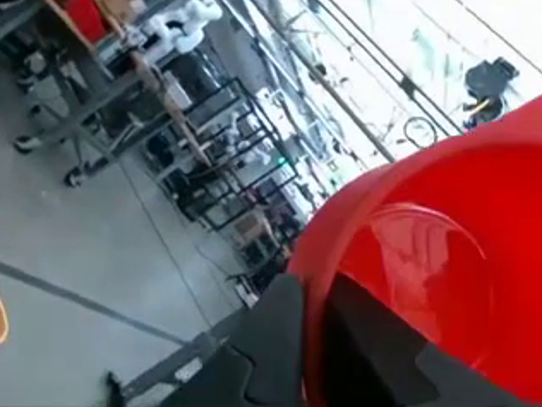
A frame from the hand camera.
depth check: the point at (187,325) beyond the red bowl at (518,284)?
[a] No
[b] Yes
b
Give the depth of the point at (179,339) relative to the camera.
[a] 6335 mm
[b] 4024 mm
b
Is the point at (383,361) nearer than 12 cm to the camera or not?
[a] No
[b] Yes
b
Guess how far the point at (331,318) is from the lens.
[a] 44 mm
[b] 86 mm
b
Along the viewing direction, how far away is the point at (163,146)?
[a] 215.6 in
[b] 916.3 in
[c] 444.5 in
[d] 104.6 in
a
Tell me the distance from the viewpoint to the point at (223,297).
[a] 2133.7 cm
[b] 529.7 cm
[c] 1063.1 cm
b
